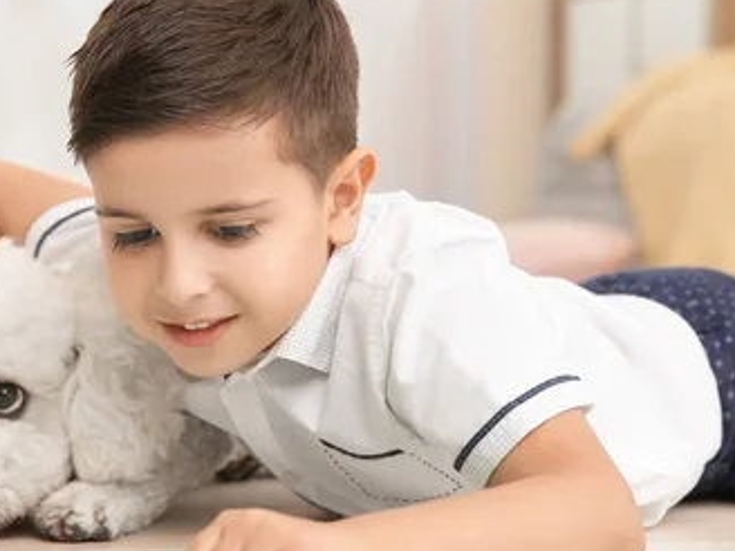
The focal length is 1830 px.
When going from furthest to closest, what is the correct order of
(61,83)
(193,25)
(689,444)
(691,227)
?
(61,83)
(691,227)
(689,444)
(193,25)

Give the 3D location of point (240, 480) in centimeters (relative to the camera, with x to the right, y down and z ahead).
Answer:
(-11, 18, 164)

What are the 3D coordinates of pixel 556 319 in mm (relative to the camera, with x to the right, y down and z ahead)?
(141, 33, 1371)

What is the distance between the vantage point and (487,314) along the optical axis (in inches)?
46.9

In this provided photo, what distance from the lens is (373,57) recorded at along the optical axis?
5.12 meters

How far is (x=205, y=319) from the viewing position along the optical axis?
1187 millimetres

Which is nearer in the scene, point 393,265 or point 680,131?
point 393,265

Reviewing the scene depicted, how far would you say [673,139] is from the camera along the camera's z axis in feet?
12.0

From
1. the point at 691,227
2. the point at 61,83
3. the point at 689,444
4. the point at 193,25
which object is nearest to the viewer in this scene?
the point at 193,25

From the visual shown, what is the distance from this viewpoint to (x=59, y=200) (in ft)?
5.30

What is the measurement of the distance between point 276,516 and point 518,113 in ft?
14.7

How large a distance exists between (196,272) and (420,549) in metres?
0.23

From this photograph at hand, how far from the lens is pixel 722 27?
15.5 ft

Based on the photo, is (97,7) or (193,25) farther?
(97,7)

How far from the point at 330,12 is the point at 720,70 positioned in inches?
109

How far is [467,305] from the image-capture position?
1193mm

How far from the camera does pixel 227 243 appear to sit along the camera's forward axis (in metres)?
1.16

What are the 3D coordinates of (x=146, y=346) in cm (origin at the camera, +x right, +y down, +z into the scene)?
(-16, 5, 130)

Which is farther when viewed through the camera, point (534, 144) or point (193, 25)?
point (534, 144)

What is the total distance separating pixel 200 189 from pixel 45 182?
52cm

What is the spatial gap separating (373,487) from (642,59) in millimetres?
3910

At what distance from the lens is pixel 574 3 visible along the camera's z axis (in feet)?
17.5

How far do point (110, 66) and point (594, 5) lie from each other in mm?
4187
